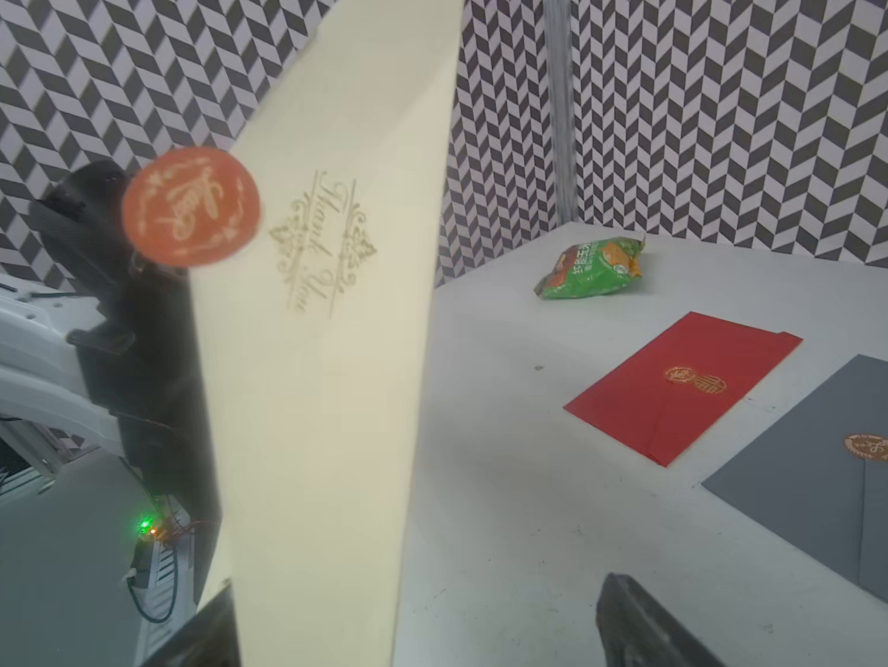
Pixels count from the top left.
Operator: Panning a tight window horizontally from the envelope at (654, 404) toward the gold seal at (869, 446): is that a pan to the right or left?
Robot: right
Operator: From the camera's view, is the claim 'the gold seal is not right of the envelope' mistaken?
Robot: yes
